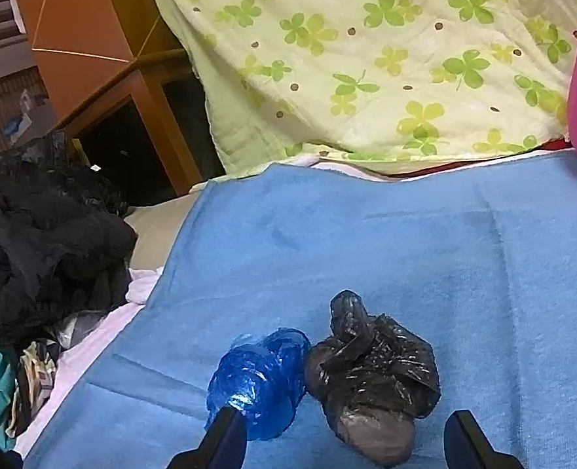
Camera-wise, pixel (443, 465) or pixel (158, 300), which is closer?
pixel (443, 465)
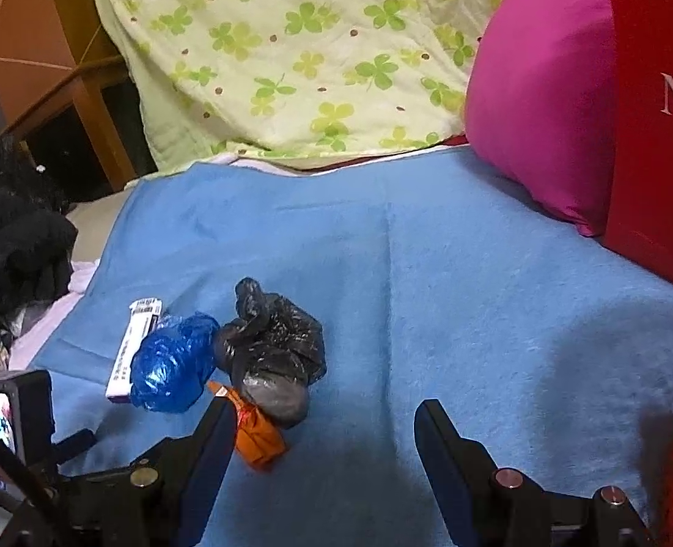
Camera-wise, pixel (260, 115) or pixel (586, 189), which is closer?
pixel (586, 189)
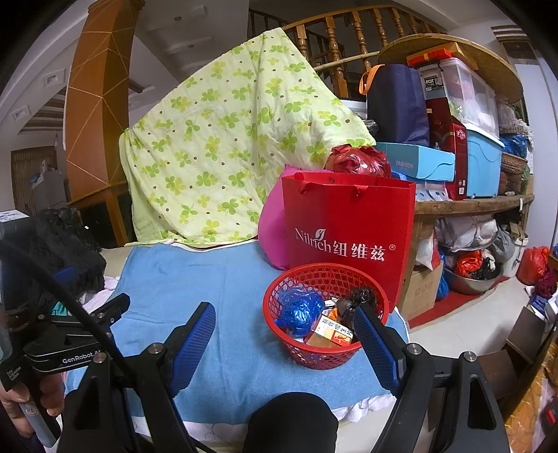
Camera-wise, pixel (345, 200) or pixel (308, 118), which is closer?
pixel (345, 200)
